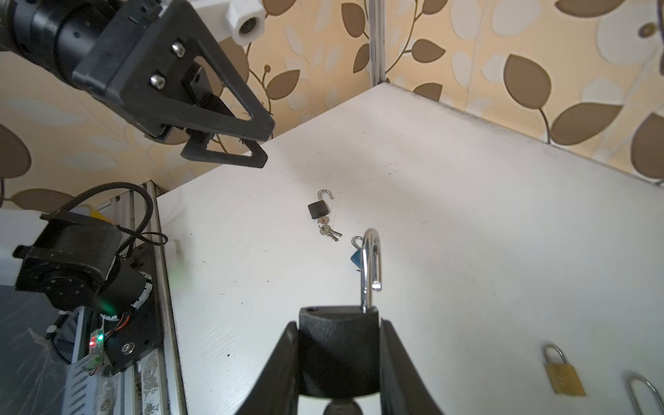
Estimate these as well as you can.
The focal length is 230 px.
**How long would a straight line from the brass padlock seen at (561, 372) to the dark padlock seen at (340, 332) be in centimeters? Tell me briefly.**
Roughly 29.4 centimeters.

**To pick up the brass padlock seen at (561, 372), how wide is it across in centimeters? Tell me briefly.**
Around 2.7 centimeters, I'd say.

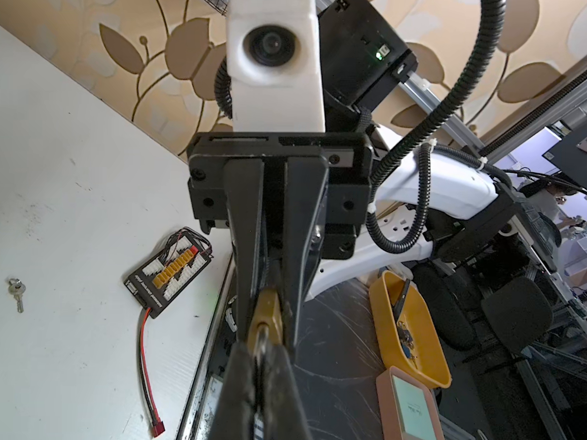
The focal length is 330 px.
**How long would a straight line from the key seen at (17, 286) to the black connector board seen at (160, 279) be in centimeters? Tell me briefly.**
Roughly 17.1 centimeters.

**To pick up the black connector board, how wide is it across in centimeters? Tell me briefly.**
Around 6.7 centimeters, I'd say.

